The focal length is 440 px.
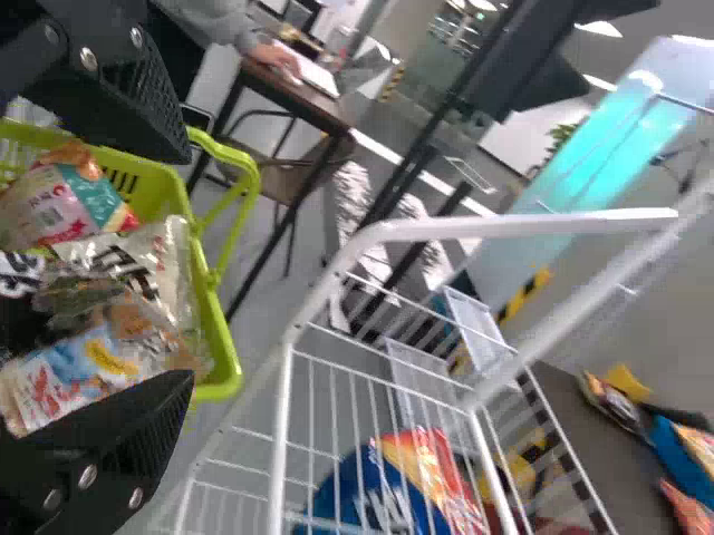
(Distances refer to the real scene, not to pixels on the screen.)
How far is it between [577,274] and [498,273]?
485mm

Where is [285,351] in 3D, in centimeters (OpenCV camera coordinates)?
(-7.7, 8.8, 44.2)

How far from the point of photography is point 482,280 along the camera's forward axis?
7.683ft

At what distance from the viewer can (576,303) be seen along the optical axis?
468mm

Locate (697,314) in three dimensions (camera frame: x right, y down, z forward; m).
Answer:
(1.042, 0.156, 1.350)

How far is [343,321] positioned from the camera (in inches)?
87.21

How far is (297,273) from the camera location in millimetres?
2363

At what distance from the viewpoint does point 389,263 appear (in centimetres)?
304.9

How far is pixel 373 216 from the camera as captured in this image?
2.22 metres

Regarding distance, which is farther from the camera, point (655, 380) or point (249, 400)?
point (655, 380)

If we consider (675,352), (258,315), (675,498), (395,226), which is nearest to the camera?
(395,226)

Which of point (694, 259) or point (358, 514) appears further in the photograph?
point (694, 259)

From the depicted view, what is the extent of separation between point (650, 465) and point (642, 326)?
0.48m

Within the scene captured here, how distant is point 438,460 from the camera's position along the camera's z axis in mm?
463

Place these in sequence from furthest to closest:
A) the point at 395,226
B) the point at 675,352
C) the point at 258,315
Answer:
the point at 258,315
the point at 675,352
the point at 395,226

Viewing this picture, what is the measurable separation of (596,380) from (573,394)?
0.303ft

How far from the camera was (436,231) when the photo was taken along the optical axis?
0.40m

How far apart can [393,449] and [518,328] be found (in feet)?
5.46

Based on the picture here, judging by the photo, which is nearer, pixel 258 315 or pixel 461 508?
pixel 461 508

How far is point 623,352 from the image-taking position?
1.47 m

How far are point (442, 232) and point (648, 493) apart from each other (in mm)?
1007

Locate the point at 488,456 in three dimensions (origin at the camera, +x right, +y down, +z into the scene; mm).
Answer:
(142, 217, 493)

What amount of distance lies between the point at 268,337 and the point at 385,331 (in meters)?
0.69
